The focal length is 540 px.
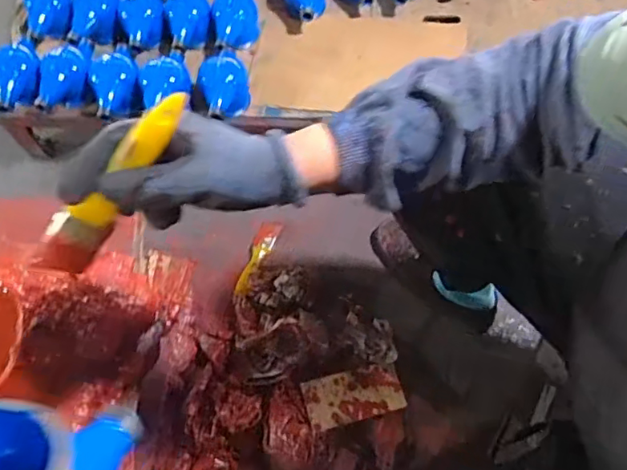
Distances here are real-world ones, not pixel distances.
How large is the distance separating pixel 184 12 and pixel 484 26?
60.7cm

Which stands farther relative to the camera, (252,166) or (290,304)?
(290,304)

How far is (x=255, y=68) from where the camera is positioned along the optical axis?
106.6cm

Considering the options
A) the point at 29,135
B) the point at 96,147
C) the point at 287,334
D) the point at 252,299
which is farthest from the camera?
the point at 29,135

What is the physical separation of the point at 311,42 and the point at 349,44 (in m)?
0.08

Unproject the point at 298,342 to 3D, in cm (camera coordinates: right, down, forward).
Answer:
(-2.3, 16.7, 84.0)

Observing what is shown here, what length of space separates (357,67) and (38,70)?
0.61 m

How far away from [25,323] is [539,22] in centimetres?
108.3

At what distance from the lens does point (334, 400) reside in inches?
33.38

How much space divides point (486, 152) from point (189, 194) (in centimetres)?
21.5

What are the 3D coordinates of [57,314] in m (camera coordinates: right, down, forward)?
(-0.254, 0.079, 0.539)

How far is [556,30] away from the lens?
1.257 feet

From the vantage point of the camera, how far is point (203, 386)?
33.44 inches

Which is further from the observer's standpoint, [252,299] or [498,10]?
[498,10]

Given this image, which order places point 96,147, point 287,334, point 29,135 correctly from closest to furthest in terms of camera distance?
point 96,147, point 287,334, point 29,135

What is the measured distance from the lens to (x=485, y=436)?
2.764ft

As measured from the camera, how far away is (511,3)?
1.12m

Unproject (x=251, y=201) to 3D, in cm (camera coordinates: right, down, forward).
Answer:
(-4.3, -2.3, 37.1)

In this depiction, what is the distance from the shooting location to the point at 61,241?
388mm

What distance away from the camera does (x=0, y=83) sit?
3.292ft

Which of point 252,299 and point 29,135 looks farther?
point 29,135

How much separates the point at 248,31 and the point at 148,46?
0.662 feet

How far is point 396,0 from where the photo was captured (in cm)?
111.2
